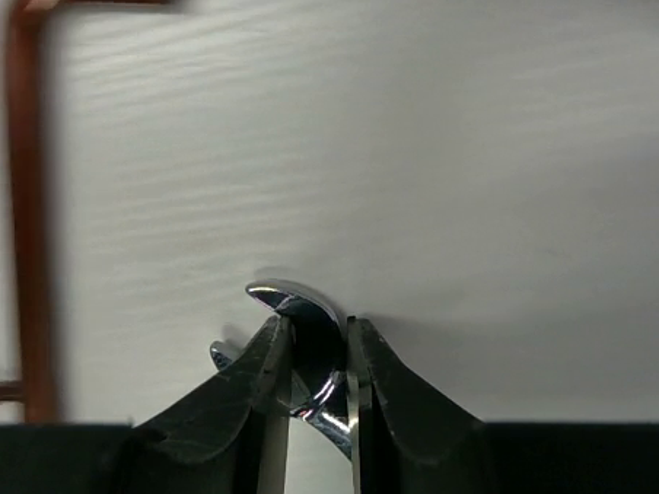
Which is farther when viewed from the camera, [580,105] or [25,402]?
[25,402]

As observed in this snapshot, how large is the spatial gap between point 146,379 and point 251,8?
103mm

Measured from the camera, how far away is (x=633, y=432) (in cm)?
3.4

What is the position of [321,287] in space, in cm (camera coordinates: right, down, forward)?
(-0.2, 1.0, 14.7)

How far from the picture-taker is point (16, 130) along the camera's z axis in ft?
0.490

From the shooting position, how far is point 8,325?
0.164m

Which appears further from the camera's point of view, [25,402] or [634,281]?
[25,402]

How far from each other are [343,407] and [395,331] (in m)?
0.025

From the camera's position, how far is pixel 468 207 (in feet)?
0.452

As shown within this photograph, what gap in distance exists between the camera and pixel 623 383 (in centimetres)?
14.1

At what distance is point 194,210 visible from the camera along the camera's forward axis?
5.83 inches

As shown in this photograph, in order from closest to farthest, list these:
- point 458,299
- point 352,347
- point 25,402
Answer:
point 352,347
point 458,299
point 25,402

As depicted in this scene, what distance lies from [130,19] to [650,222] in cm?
13.3

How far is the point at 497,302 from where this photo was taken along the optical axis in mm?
142

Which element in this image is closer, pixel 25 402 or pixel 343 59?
pixel 343 59

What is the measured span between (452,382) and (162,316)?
0.260 feet

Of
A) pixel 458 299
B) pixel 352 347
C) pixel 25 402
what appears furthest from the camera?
pixel 25 402

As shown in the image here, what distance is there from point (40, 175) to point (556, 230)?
0.133m

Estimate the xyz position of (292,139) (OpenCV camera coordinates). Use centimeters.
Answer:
(-0.9, -2.6, 14.0)

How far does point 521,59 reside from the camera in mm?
129

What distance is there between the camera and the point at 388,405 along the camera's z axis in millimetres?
87

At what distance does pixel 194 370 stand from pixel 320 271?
0.151 feet

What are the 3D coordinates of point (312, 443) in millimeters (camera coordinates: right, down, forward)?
(-5, 54, 157)
